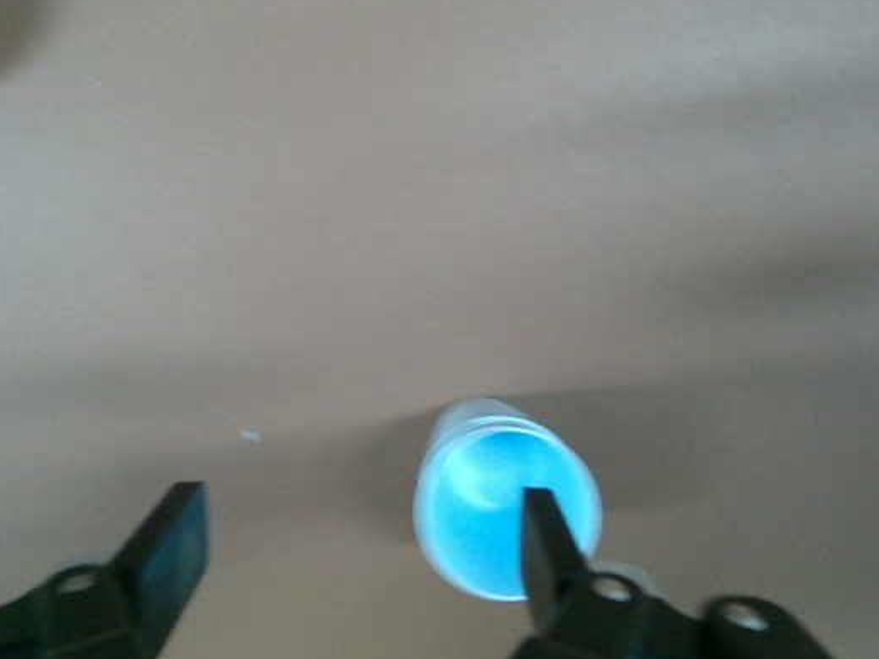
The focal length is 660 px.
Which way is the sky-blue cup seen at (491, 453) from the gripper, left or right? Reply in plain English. I'd say right.
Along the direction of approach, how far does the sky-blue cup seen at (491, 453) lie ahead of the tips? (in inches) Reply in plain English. 7.9 inches or so.
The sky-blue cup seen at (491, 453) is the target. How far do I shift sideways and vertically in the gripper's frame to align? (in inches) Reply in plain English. The gripper should go 2.3 inches to the right and 2.0 inches down.
